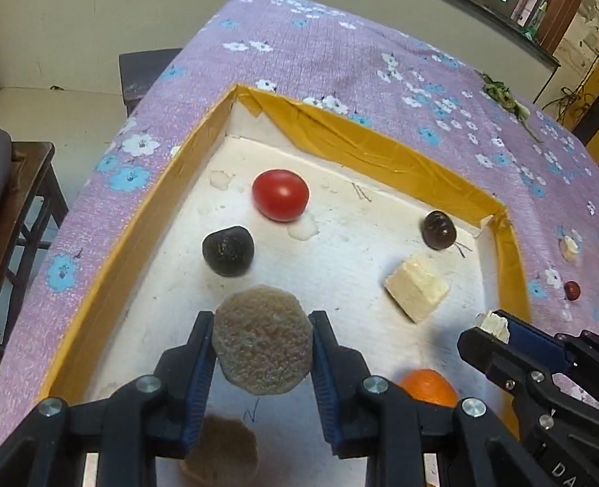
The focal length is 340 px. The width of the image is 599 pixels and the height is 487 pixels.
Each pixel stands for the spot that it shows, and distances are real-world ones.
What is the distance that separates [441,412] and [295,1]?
609 millimetres

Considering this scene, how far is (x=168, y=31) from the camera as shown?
1039 mm

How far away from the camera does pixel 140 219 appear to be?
12.7cm

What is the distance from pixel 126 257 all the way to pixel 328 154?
0.510 ft

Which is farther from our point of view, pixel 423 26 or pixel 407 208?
pixel 423 26

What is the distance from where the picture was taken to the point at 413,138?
313 mm

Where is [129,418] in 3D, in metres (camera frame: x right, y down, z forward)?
(-0.037, 0.040, 0.061)

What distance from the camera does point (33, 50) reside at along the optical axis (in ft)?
3.238

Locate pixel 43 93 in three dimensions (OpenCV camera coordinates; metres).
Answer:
(-1.252, -0.752, 1.176)

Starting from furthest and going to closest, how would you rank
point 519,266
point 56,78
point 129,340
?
point 56,78 → point 519,266 → point 129,340

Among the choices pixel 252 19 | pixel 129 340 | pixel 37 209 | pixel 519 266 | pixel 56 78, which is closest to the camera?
pixel 129 340

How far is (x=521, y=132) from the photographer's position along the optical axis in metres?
0.458

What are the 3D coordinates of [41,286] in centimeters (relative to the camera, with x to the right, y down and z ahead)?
(-13.4, 2.4, 13.6)

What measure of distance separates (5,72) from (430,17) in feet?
6.536

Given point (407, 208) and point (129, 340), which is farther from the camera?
point (407, 208)

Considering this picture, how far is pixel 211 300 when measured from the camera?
6.27 inches

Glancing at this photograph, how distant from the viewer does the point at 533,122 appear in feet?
1.708

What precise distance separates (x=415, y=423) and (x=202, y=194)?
0.167 metres

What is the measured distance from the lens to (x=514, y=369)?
12.0 centimetres

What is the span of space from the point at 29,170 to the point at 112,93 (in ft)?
3.475

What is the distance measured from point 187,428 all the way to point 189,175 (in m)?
0.140

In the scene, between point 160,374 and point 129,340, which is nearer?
point 160,374

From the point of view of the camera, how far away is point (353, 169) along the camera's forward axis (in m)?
0.236
